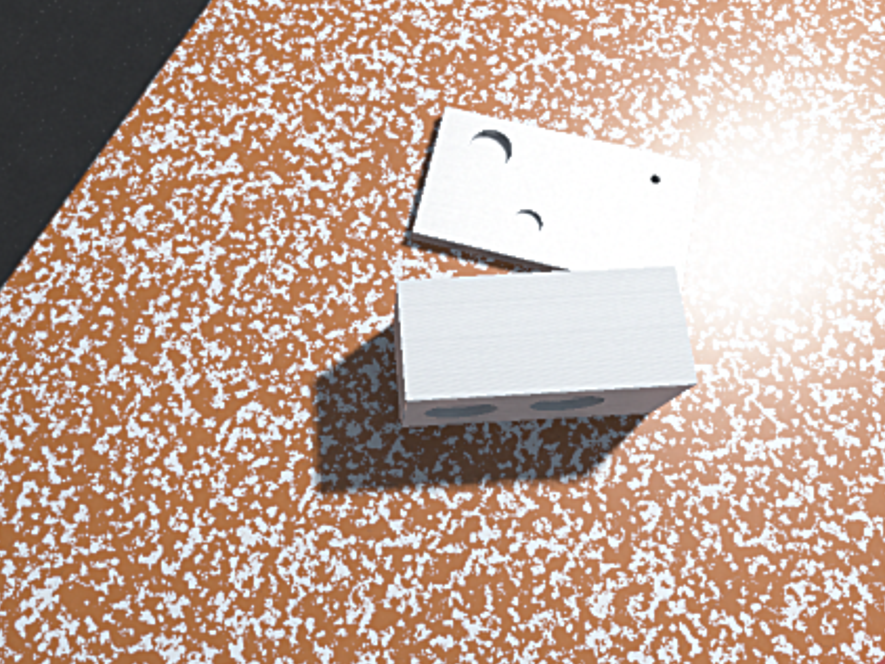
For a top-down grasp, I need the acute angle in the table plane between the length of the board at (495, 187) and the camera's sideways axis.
About 13 degrees
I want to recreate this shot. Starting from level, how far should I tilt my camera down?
About 74 degrees
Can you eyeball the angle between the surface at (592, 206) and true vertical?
About 90 degrees
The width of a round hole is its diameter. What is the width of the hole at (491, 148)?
About 1 inch
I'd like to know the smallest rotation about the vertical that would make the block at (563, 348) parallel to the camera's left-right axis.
About 5 degrees
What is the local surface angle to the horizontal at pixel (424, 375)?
About 0 degrees
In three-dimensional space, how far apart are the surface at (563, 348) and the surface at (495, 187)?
About 4 inches
